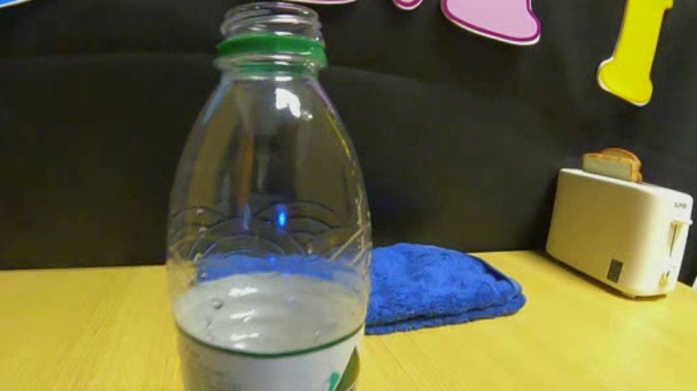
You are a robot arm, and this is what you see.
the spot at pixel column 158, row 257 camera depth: 44.3 cm
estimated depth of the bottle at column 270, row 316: 10.4 cm
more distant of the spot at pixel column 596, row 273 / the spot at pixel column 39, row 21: The spot at pixel column 596, row 273
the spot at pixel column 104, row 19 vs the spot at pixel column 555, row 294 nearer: The spot at pixel column 104, row 19
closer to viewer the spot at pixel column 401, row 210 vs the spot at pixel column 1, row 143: The spot at pixel column 1, row 143
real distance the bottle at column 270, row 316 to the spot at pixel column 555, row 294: 46.3 cm
